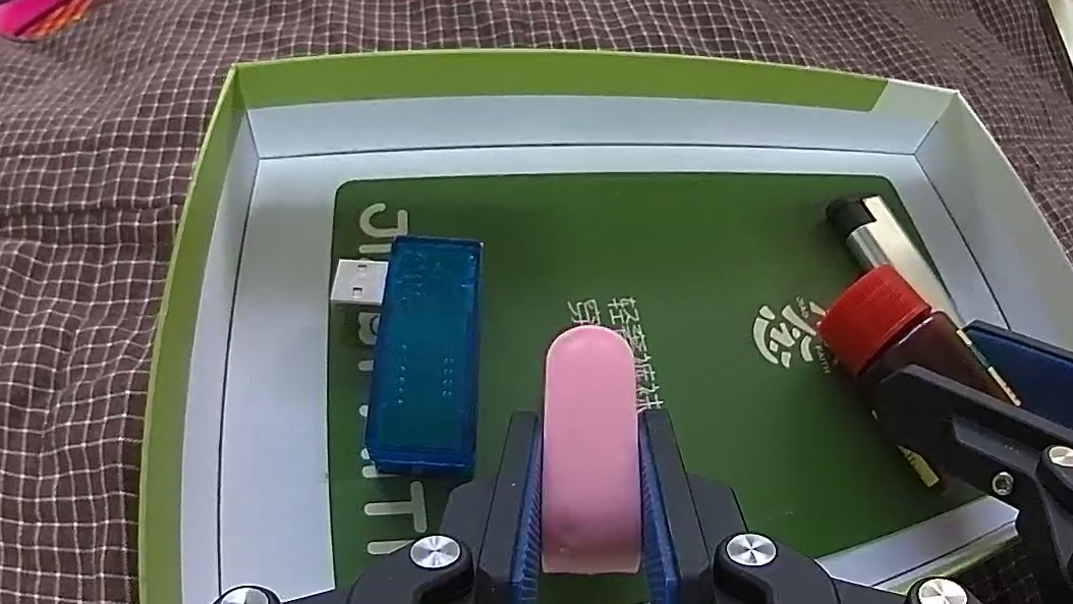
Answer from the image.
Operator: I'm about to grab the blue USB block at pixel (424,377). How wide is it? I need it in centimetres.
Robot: about 2cm
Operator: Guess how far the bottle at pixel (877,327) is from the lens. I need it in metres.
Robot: about 0.14m
